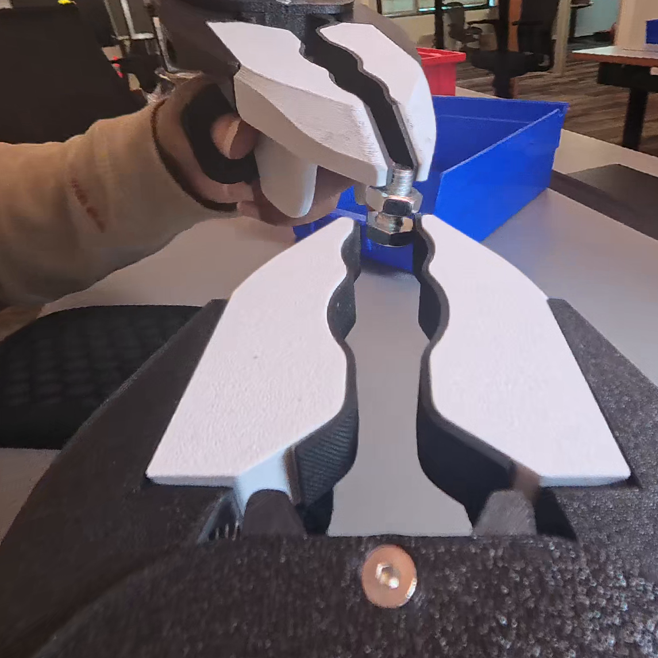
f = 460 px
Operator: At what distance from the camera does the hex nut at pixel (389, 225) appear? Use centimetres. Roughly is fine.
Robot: ~13 centimetres
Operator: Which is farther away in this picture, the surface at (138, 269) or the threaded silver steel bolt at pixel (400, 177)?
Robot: the surface at (138, 269)
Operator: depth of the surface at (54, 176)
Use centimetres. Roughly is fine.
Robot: ~30 centimetres
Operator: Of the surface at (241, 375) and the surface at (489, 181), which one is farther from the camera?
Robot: the surface at (489, 181)
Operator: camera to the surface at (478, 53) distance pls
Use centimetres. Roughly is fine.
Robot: ~317 centimetres
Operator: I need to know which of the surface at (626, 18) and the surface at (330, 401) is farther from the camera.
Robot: the surface at (626, 18)
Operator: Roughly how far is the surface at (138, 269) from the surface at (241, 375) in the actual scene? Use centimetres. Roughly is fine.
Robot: ~45 centimetres
